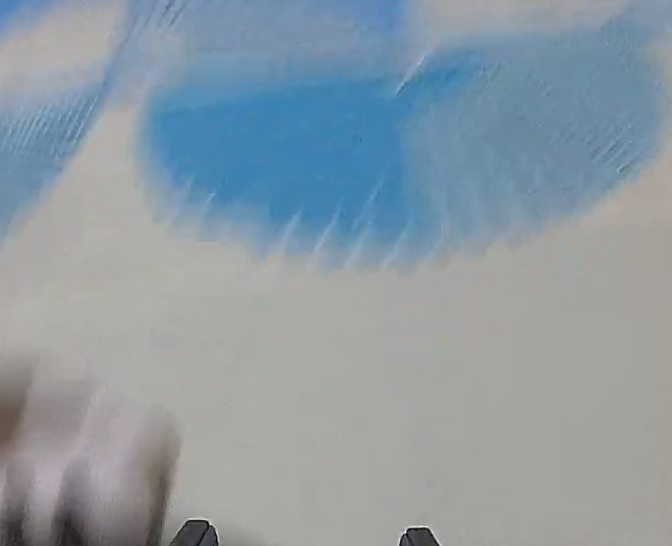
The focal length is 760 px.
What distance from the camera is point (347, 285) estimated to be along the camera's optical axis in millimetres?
292

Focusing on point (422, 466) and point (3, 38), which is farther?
point (3, 38)

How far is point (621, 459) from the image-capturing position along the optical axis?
227mm

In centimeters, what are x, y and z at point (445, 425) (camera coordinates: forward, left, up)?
(24.3, -3.4, -4.7)

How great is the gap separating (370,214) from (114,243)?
4.33 inches

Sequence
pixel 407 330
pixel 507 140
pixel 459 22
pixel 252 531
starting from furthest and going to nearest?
pixel 459 22, pixel 507 140, pixel 407 330, pixel 252 531

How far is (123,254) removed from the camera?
325mm

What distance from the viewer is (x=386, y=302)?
28.4cm

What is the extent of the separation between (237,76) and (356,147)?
10.5 cm

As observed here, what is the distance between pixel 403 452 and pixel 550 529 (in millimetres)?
51

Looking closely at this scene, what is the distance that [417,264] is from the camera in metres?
0.297

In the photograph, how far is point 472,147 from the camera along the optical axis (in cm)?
35.1

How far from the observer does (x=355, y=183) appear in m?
0.340

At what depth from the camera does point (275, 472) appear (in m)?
0.235

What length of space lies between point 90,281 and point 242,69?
0.559 feet

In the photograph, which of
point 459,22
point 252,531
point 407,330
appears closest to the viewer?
point 252,531

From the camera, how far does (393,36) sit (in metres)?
0.440

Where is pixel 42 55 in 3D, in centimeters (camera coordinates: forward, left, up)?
(48.2, 19.0, 14.7)

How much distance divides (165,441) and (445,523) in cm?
9.3

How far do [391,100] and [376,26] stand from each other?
3.48 inches

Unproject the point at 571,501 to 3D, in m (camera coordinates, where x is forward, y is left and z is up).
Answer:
(0.218, -0.070, -0.066)

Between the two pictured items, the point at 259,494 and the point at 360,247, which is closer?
the point at 259,494

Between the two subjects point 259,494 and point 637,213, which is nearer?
point 259,494
